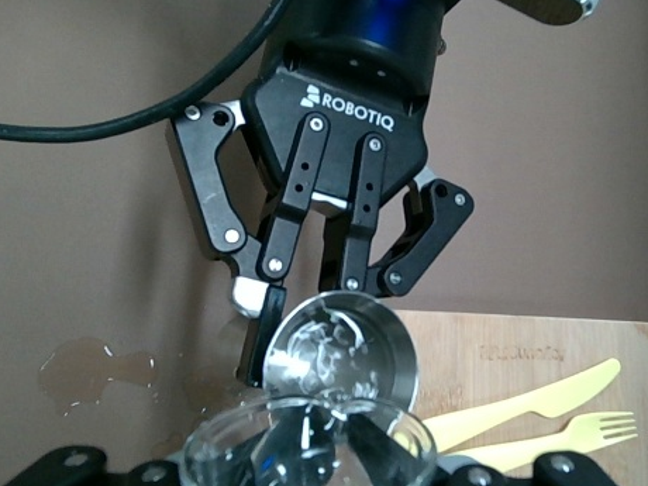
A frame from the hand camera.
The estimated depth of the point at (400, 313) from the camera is 0.359 m.
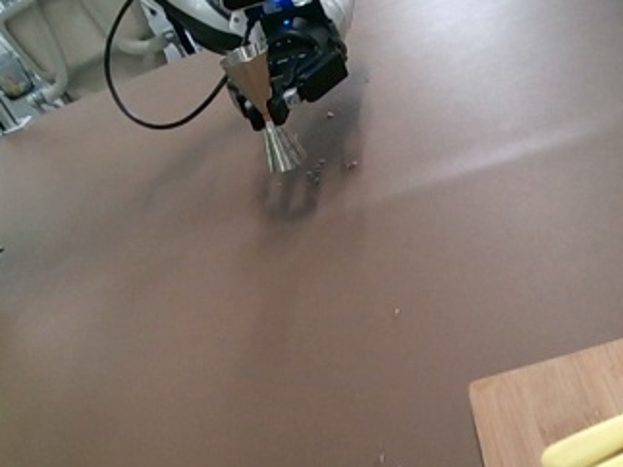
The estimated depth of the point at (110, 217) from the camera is 0.966 m.
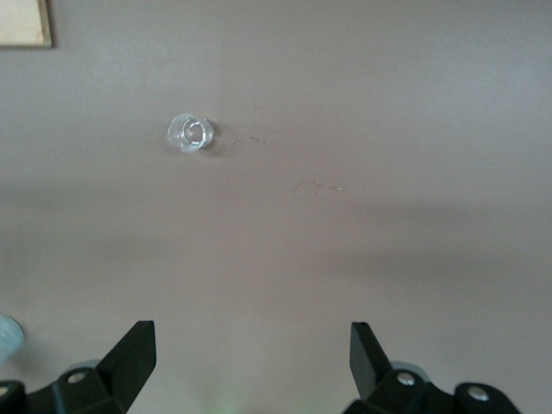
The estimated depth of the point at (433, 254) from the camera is 0.529 m.
